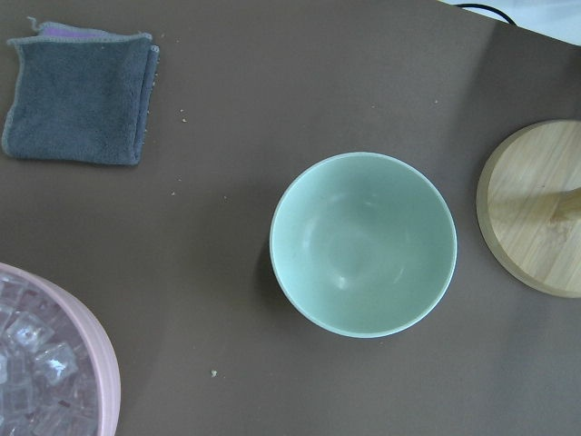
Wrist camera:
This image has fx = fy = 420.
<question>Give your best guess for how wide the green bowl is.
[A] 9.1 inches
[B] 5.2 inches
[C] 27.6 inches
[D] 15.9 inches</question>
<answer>[B] 5.2 inches</answer>
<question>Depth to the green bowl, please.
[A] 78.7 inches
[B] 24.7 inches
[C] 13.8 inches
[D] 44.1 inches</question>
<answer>[C] 13.8 inches</answer>
